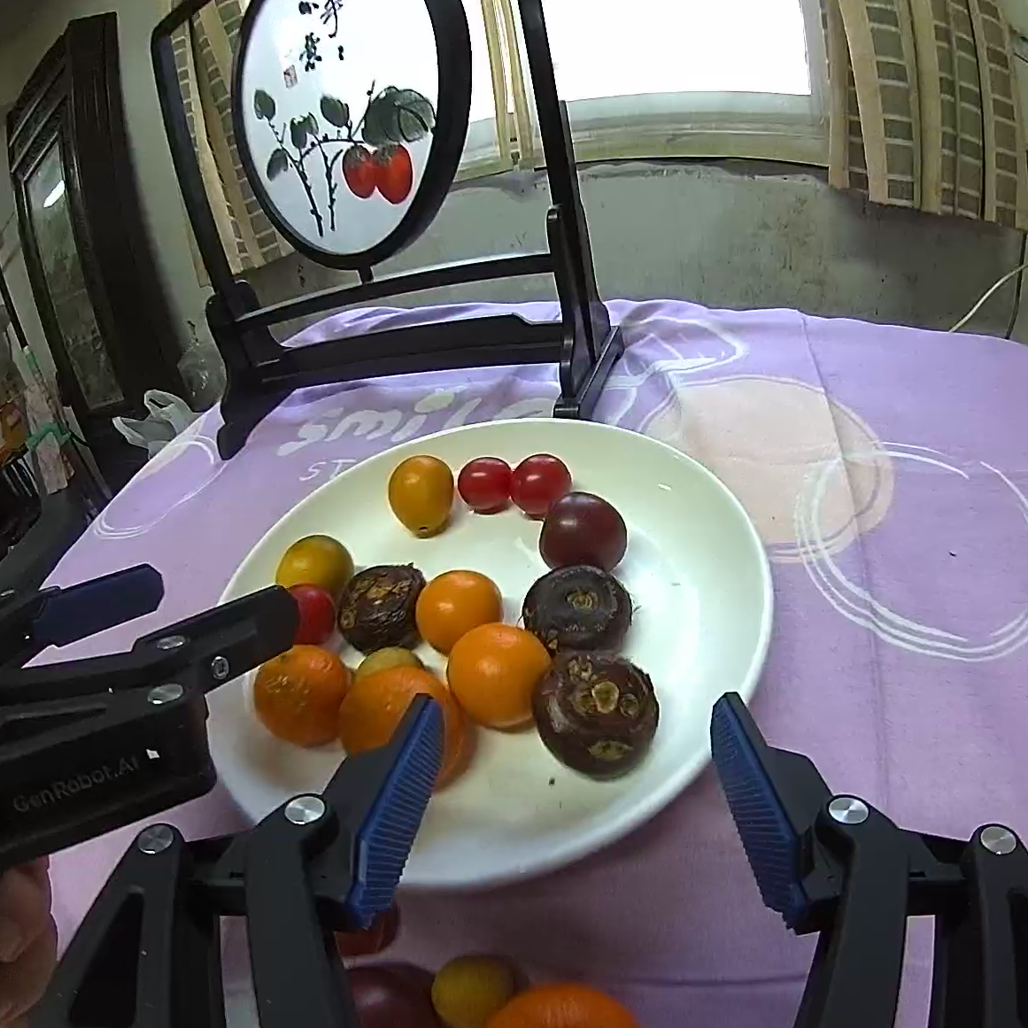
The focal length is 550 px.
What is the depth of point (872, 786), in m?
0.17
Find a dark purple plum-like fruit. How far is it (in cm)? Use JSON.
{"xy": [390, 1016], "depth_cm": 10.8}
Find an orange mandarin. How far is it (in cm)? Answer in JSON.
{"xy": [498, 676], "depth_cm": 18.3}
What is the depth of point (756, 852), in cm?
8.6
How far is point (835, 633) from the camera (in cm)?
21.2
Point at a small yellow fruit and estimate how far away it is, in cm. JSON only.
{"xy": [474, 989], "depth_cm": 12.3}
